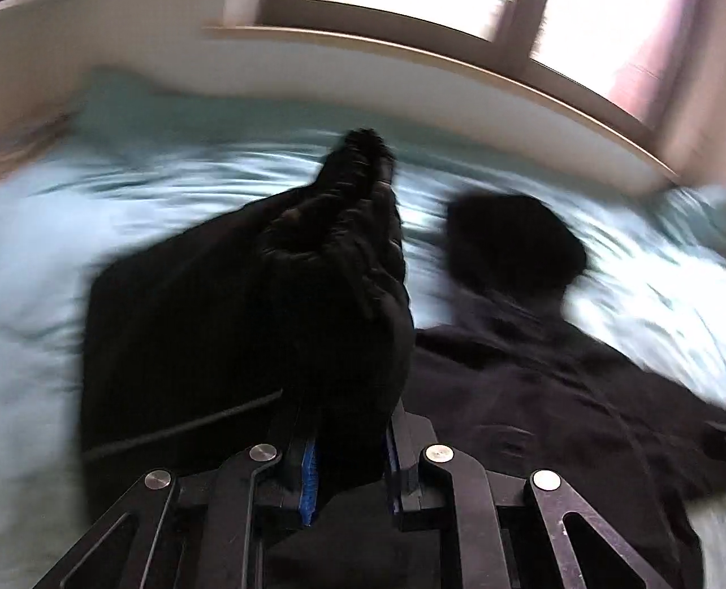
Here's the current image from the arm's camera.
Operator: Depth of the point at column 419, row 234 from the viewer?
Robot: 20.6 in
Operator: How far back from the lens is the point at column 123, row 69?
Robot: 21.0 in
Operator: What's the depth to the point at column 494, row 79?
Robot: 24.0 in
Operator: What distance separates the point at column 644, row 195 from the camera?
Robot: 30.6 in
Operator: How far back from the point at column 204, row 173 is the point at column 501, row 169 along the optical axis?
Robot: 5.9 in
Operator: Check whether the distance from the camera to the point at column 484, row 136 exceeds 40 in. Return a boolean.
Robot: False
